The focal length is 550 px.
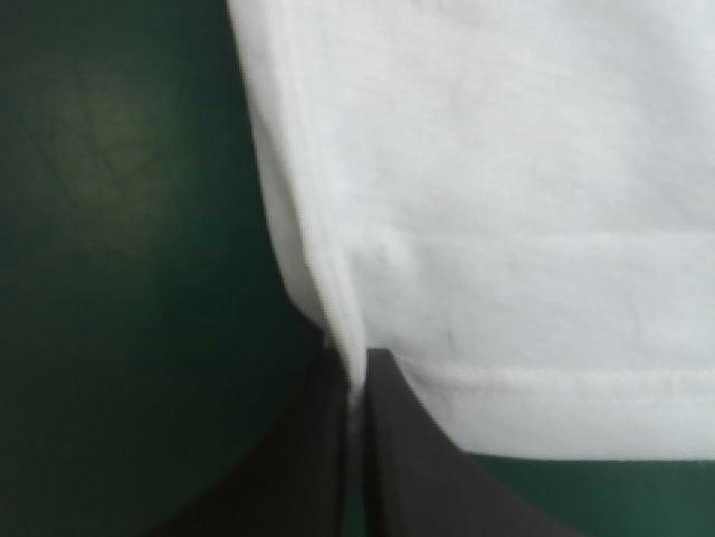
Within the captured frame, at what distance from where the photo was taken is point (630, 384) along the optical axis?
0.389 ft

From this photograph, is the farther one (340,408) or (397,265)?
(397,265)

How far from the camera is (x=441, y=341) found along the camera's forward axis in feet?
0.39

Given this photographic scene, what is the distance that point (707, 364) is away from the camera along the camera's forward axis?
4.67 inches

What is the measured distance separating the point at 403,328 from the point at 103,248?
0.06m

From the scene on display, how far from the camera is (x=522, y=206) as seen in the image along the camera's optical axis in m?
0.12

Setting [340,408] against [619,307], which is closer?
[340,408]

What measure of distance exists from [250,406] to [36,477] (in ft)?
0.17

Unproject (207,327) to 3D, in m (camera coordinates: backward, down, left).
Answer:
(-0.113, 0.018, 0.030)

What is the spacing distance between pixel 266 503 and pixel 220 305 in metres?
0.05

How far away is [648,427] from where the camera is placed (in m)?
0.12

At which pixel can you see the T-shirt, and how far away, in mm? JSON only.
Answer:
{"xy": [504, 201], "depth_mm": 117}

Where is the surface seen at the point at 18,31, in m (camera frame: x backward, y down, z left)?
(-0.096, -0.036, 0.057)

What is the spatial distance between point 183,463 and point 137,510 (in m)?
0.02

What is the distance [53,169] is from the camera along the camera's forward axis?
104 millimetres

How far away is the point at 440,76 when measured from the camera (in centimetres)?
11.7

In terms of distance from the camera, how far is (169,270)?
11.0cm

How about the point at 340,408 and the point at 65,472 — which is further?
the point at 65,472
